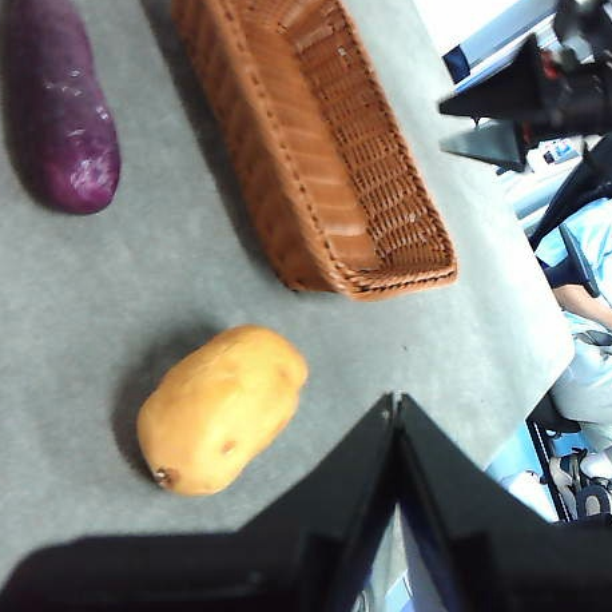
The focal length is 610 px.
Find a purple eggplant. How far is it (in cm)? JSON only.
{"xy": [58, 99], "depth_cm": 27.9}
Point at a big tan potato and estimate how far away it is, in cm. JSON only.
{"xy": [218, 405], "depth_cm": 25.7}
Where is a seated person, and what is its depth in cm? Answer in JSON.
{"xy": [604, 243], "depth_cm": 179.8}
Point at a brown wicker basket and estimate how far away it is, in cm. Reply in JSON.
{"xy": [313, 131], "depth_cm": 52.0}
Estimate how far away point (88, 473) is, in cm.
25.3
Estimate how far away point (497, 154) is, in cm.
43.8
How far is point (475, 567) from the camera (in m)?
0.061
